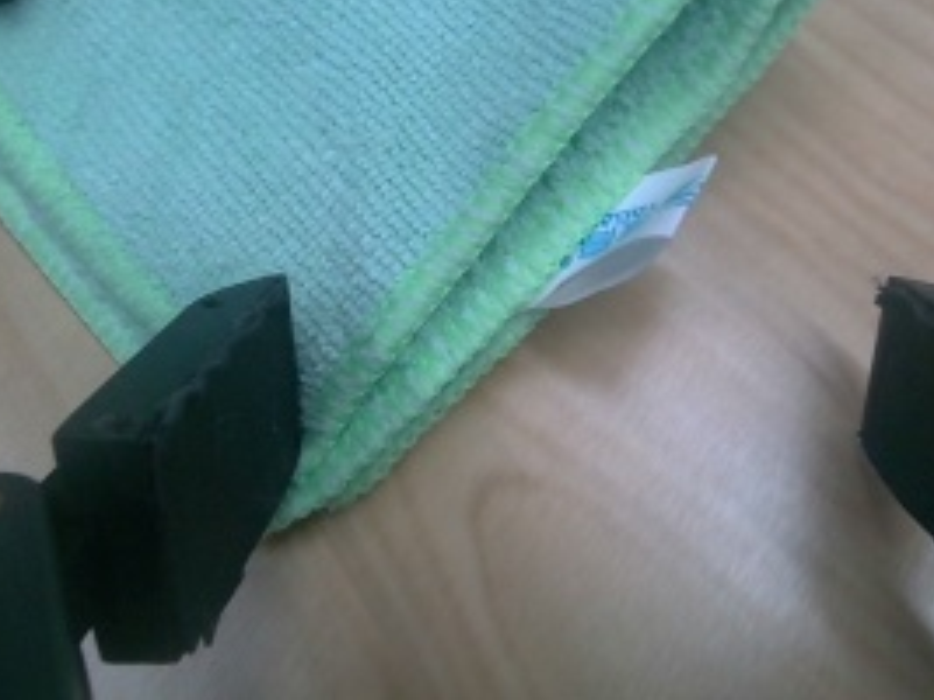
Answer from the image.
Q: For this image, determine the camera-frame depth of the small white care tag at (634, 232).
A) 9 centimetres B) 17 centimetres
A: A)
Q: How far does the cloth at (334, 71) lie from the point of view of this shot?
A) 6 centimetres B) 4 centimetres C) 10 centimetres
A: C)
